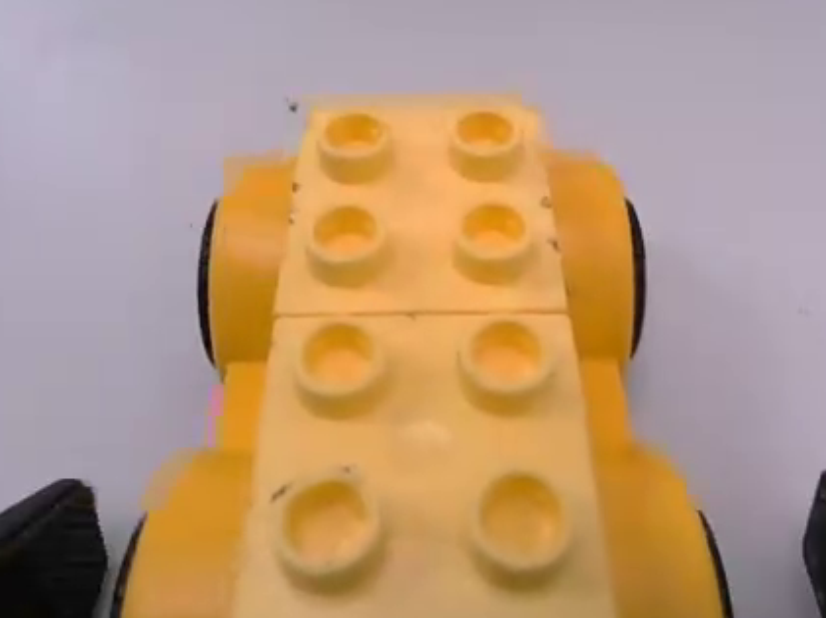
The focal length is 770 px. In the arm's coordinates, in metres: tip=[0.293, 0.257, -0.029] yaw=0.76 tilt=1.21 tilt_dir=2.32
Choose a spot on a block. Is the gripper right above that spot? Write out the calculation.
Block: at (418, 560)
Spot straight below the gripper: (451, 518)
Error right in the image ≈ -0.003 m
Error up in the image ≈ -0.015 m
Image right, in the arm's axes = (cos(yaw), sin(yaw)) = (cos(0.76), sin(0.76)) = (0.725, 0.689)
Image up, in the arm's axes = (-sin(yaw), cos(yaw)) = (-0.689, 0.725)
Move = error right × image right + error up × image up = -0.003 × (0.725, 0.689) + (-0.015) × (-0.689, 0.725) = (0.008, -0.013) m
Target = tip + move = (0.293, 0.257) + (0.008, -0.013) = (0.301, 0.244) m
Length of the move = √(0.008² + (-0.013)²) = 0.015 m
Lined up (within 0.02 m)? 0.015 < 0.02, so yes
